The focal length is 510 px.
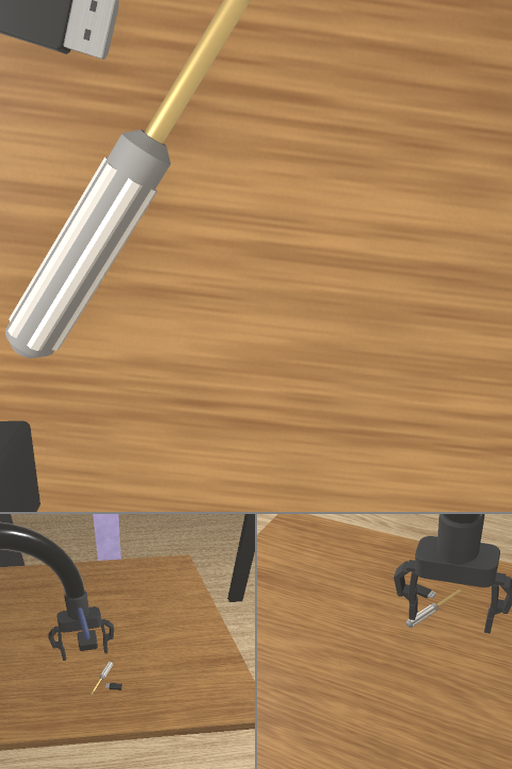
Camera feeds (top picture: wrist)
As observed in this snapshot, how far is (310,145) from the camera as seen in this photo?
127mm

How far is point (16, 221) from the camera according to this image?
0.419ft

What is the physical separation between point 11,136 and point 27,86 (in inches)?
0.50

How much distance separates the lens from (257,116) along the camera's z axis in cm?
12.4

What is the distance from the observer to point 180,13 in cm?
11.8

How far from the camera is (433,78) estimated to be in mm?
124

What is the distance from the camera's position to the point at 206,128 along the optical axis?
0.409 feet

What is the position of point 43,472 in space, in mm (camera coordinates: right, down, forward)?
(-61, 62, 144)

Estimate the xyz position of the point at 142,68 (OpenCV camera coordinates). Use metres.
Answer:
(-0.027, -0.045, 0.121)

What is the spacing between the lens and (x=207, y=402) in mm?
142

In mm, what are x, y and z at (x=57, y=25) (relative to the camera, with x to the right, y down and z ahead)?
(-44, -51, 111)

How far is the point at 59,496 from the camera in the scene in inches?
5.77

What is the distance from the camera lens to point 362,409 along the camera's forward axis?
0.473 ft
